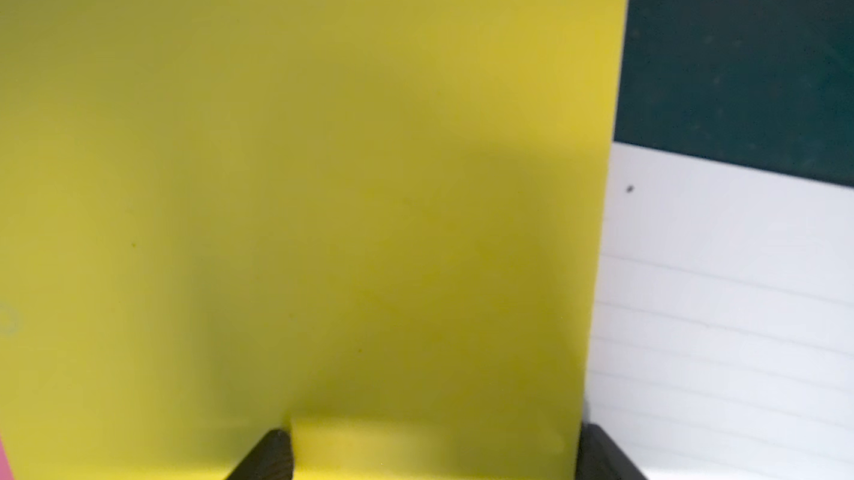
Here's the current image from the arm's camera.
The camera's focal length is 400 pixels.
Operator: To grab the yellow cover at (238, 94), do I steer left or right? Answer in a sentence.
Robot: The yellow cover at (238, 94) is positioned to the gripper's left.
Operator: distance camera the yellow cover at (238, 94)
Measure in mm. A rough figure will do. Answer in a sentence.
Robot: From the viewpoint of this photo, the yellow cover at (238, 94) is 81 mm away.
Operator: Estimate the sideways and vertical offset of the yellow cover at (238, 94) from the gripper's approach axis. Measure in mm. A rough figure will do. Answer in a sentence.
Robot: Move the gripper 40 mm to the left and 68 mm up.
